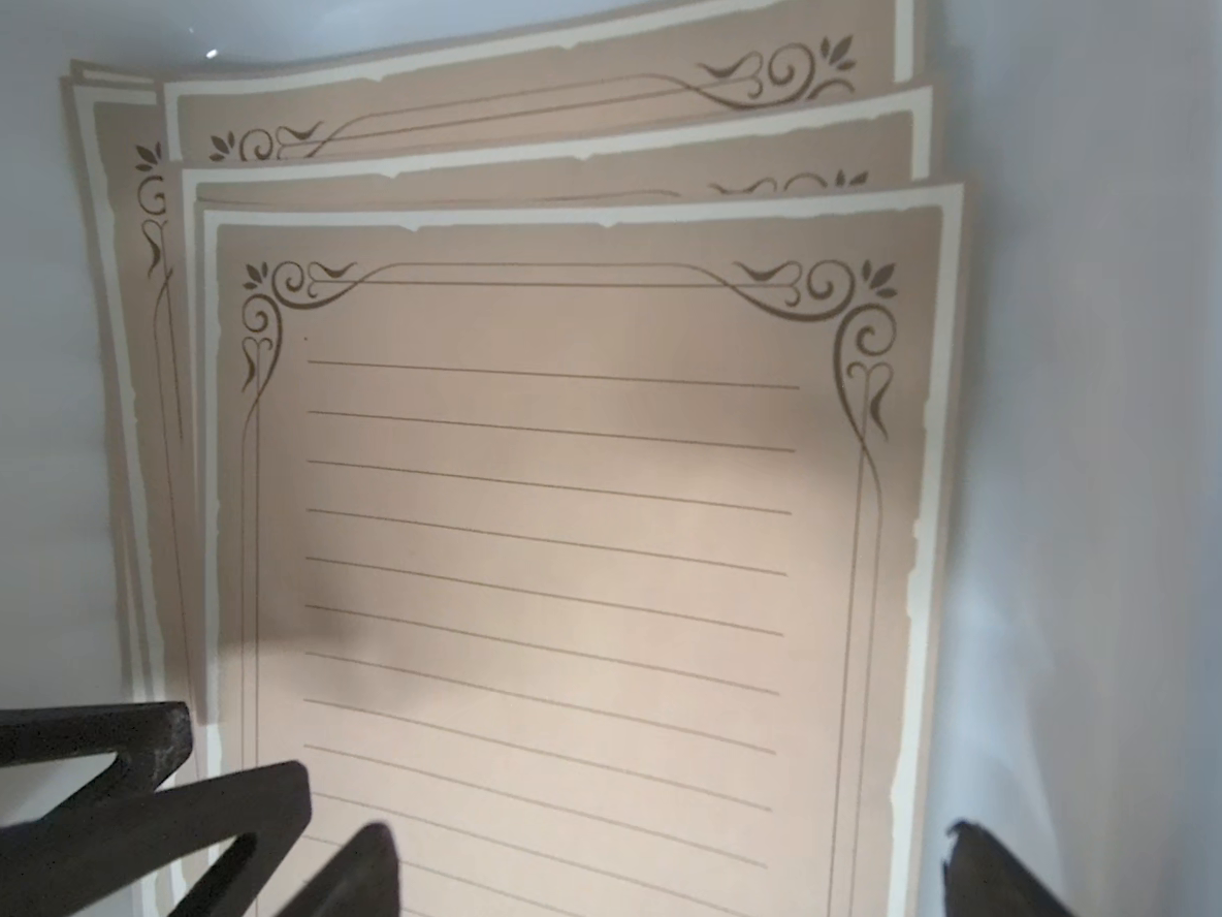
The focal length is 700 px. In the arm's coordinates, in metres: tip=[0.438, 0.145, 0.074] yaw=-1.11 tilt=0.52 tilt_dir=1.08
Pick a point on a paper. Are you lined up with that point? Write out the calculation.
Paper: at (576, 437)
Going straight down, the gripper lands at: (755, 699)
Gap right in the image ~ -0.041 m
Gap up in the image ~ 0.052 m
Image right, in the arm's axes = (cos(yaw), sin(yaw)) = (cos(-1.11), sin(-1.11)) = (0.445, -0.896)
Image up, in the arm's axes = (-sin(yaw), cos(yaw)) = (0.896, 0.445)
Move = gap right * image right + gap up * image up = -0.041 * (0.445, -0.896) + 0.052 * (0.896, 0.445) = (0.028, 0.060) m
Goal = tip + move = (0.438, 0.145) + (0.028, 0.060) = (0.466, 0.205) m
Distance to move = sqrt(0.028**2 + 0.060**2) = 0.066 m
Lined up (within 0.02 m)? 0.066 >= 0.02, so no
